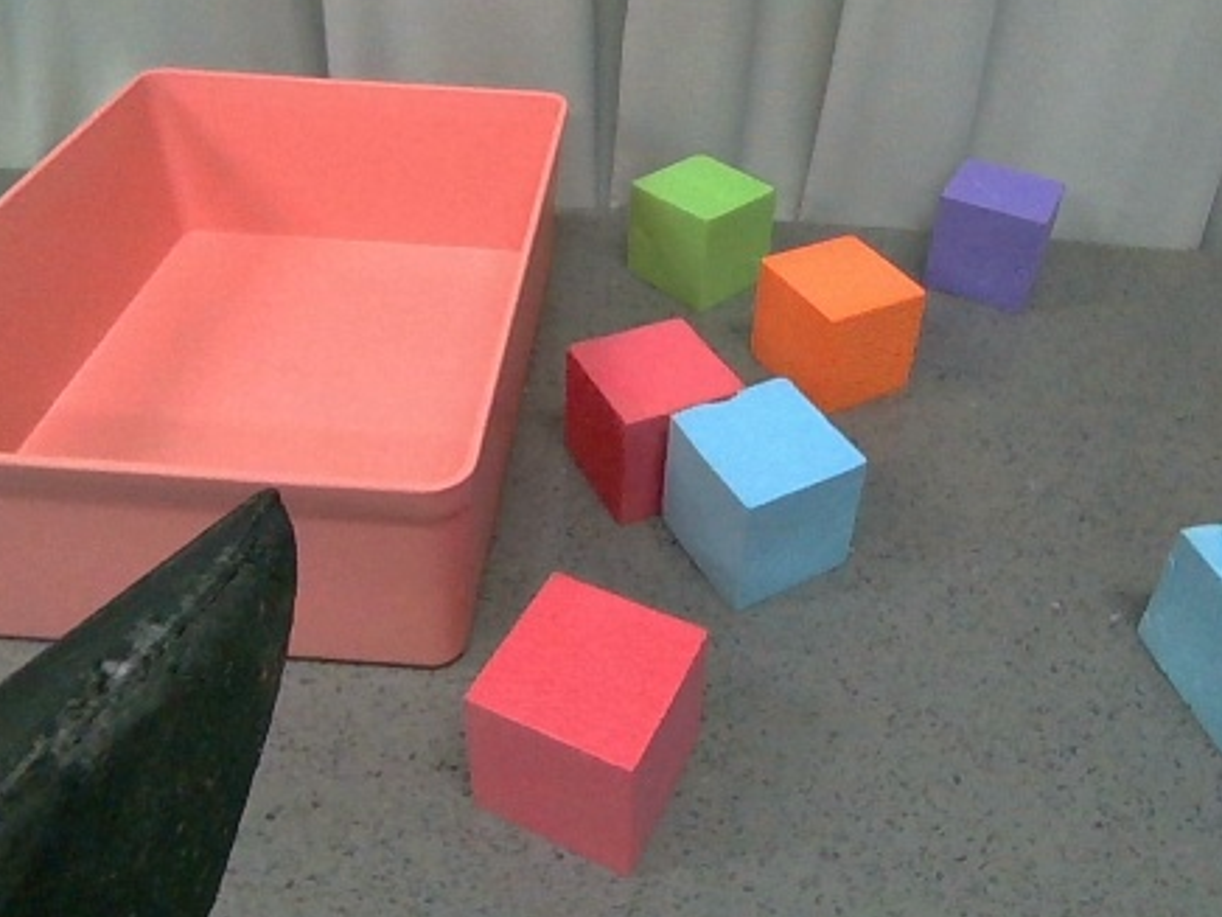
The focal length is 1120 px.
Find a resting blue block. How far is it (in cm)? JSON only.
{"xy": [760, 475], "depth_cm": 43.0}
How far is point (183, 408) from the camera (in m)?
0.536
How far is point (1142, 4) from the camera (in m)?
0.639
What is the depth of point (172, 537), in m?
0.371
